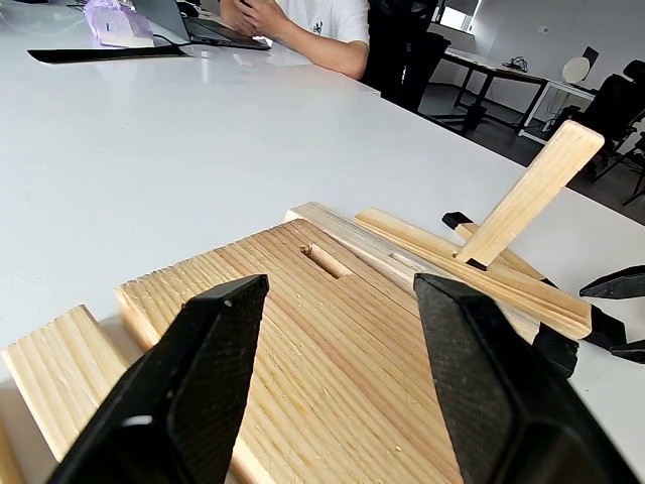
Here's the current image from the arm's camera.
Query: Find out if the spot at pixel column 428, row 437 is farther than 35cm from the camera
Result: No.
